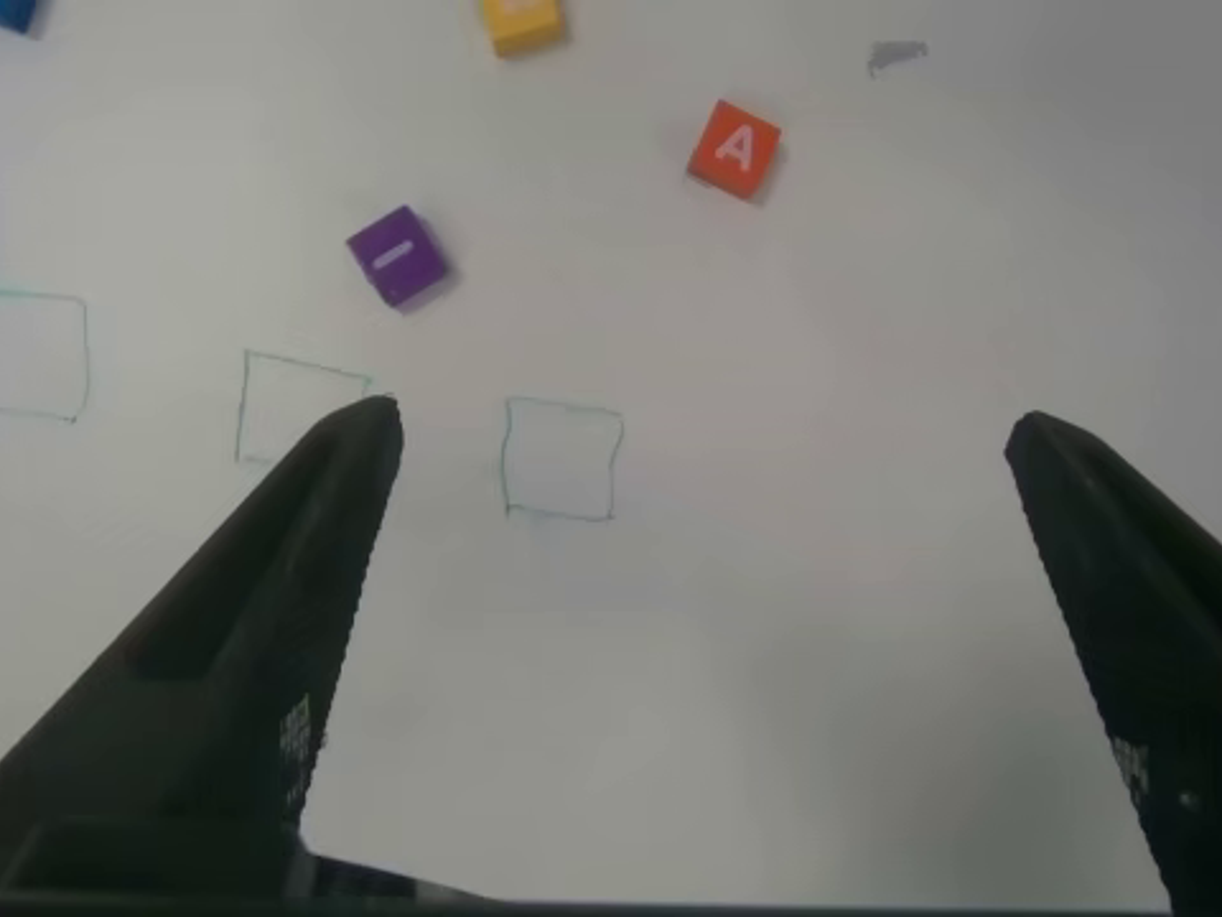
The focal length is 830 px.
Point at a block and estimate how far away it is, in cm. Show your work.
Position in the image: (734, 154)
Opposite edges: (718, 187), (752, 116)
Apparent span = sqrt((752 - 718)^2 + (187 - 116)^2) = 79 px
Physical span ≈ 3.2 cm
Depth = focal length * physical span / apparent span = 830 * 3.2 / 79 = 33.6 cm
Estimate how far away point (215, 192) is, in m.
0.342
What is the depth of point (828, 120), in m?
0.366
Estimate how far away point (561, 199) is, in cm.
35.6
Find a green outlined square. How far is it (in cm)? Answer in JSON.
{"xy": [294, 390], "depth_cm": 34.7}
